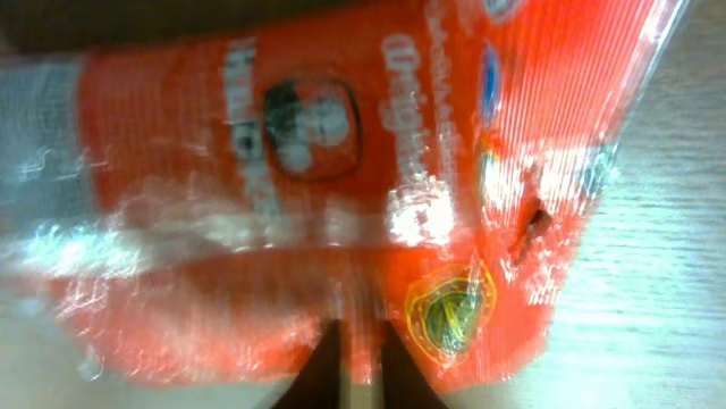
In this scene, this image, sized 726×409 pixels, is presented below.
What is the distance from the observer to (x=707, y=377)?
0.385 feet

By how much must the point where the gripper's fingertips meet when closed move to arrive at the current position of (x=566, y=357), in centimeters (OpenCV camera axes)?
(7.0, 1.7, 2.8)

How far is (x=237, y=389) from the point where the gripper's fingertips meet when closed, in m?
0.10

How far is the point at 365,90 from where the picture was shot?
7.6cm

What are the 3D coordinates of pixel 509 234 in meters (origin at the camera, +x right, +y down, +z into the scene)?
(0.038, 0.008, 0.092)

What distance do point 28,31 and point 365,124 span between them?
0.10 metres

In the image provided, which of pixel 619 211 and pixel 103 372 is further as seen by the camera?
pixel 103 372

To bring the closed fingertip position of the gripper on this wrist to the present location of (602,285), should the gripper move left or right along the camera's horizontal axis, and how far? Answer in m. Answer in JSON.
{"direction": "right", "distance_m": 0.072}

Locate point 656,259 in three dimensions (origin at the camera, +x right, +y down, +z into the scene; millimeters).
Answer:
(81, 15, 100)

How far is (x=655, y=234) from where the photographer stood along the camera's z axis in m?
0.10

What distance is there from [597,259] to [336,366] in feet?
0.26

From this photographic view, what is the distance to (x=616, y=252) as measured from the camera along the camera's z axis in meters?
0.10

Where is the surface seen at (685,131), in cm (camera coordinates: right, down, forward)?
(7.4, -1.6, 8.3)

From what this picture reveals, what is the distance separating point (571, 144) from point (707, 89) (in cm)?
2.9

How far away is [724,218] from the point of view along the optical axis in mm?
91

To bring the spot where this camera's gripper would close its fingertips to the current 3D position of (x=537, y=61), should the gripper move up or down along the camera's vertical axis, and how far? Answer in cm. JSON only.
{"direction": "up", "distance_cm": 6.4}

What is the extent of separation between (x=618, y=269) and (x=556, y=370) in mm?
47

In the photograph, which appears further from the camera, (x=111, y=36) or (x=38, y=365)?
(x=38, y=365)

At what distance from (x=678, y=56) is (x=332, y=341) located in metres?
0.09

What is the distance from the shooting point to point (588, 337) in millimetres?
118

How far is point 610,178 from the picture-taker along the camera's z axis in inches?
3.57

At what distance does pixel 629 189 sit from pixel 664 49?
0.108 ft

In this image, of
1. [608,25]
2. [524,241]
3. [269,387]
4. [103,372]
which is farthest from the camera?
[103,372]

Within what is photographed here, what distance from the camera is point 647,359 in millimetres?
118

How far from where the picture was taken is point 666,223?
0.09m

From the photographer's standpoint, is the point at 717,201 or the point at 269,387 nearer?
the point at 717,201

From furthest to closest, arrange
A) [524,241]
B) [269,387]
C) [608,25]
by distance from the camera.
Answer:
1. [269,387]
2. [524,241]
3. [608,25]
